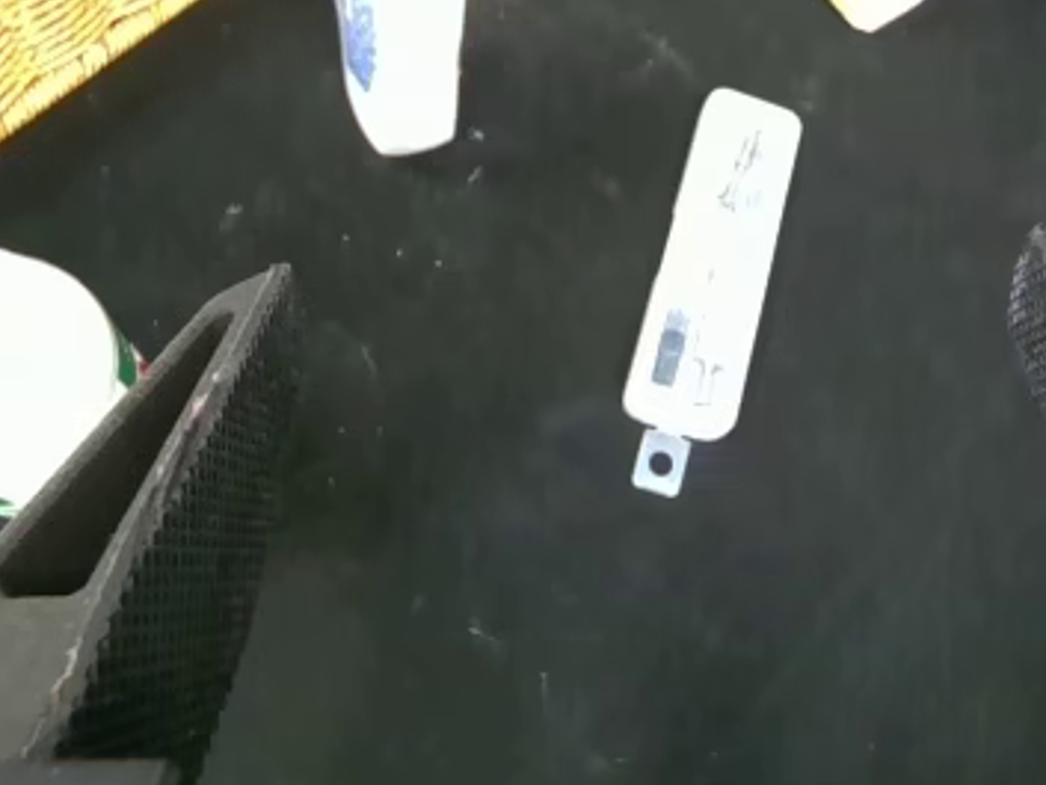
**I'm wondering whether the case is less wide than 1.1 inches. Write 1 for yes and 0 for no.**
0

